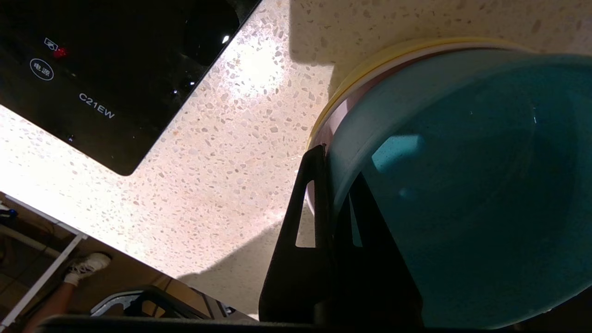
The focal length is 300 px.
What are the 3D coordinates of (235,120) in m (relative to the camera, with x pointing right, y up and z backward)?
(-0.039, 0.030, -0.187)

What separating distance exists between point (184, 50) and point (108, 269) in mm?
1762

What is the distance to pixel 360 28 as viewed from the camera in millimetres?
152

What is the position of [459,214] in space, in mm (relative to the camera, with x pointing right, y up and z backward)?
(92, -25, -171)

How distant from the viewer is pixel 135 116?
0.19 meters

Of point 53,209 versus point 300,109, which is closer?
point 300,109

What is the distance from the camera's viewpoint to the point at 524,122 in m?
0.14

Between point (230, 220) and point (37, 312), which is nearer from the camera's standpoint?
point (230, 220)

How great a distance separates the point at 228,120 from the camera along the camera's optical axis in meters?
0.19

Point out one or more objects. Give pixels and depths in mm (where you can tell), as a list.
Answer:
- pink bowl (323, 134)
- light blue bowl (462, 185): 169 mm

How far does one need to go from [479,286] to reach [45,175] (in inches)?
11.67

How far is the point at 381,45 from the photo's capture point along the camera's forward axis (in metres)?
0.16

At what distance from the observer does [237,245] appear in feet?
0.84

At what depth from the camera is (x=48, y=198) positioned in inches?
9.45

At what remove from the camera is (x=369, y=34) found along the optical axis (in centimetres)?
15.4

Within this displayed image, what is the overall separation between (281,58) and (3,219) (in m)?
1.85

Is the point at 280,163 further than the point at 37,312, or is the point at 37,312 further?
the point at 37,312

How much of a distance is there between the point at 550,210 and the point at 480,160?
0.04m
